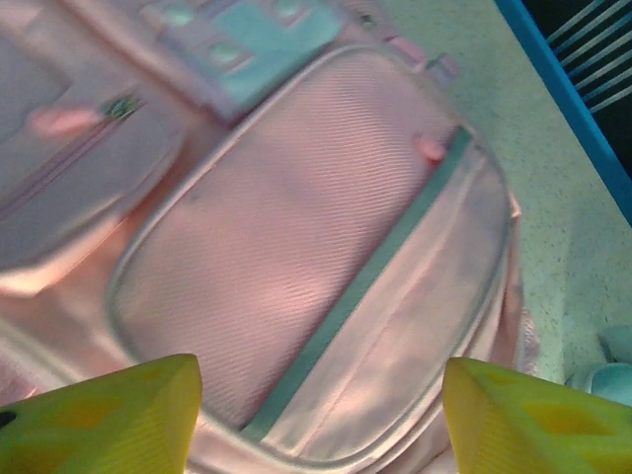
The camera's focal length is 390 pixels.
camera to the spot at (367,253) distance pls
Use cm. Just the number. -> 19.6
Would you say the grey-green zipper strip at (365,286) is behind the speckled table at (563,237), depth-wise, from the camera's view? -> No
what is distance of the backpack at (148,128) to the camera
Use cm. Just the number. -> 19.5
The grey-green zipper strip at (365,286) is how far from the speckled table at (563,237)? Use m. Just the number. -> 0.318
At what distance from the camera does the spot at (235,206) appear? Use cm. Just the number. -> 17.9
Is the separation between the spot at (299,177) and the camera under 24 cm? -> Yes
